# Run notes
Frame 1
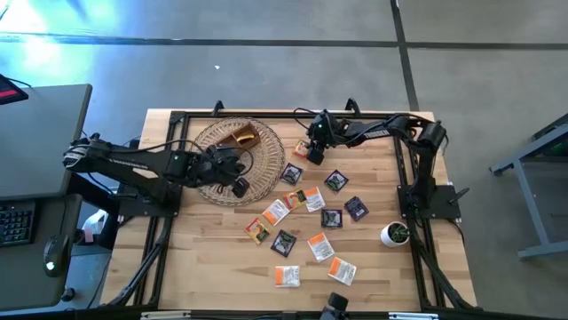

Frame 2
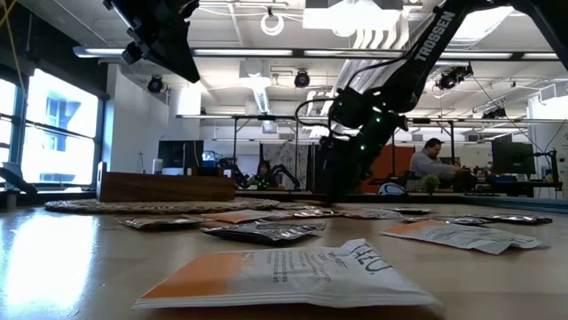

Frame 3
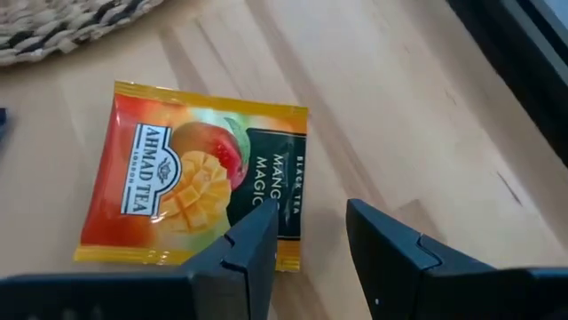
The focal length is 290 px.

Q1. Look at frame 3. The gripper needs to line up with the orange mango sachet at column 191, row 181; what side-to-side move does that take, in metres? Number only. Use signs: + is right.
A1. -0.045

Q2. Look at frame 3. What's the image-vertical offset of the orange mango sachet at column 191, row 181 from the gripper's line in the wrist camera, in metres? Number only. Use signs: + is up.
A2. 0.013

